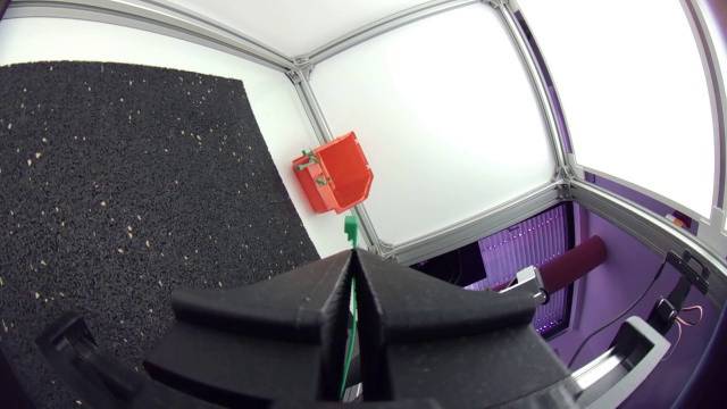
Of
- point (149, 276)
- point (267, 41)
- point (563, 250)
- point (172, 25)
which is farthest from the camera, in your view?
point (563, 250)

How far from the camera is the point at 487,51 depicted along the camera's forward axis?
2.214 feet

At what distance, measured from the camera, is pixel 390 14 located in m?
0.68

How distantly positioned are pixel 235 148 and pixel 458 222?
738 mm

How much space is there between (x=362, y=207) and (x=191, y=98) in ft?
2.13

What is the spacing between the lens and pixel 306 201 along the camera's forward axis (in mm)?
561

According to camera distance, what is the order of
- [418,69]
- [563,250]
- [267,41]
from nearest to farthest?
[267,41]
[418,69]
[563,250]

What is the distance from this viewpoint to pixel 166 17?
0.796 ft

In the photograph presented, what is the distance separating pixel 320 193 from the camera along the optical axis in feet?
1.73

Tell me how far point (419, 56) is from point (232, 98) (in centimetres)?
59.0

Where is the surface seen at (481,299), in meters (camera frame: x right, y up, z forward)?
(0.025, -0.022, 0.042)

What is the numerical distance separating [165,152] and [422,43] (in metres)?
0.76

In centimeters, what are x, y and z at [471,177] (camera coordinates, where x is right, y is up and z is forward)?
(39.4, 2.4, 78.8)

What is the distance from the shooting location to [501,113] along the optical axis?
71.8 centimetres

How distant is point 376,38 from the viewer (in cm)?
73.0

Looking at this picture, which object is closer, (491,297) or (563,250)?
(491,297)

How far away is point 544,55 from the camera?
22.34 inches

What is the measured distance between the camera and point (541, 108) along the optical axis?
26.81 inches

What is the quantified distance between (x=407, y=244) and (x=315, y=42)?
2.377 ft

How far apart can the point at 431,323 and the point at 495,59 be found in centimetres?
89.7

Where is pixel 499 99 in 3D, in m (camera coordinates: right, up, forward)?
(0.476, 0.279, 0.709)

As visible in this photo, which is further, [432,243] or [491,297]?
[432,243]
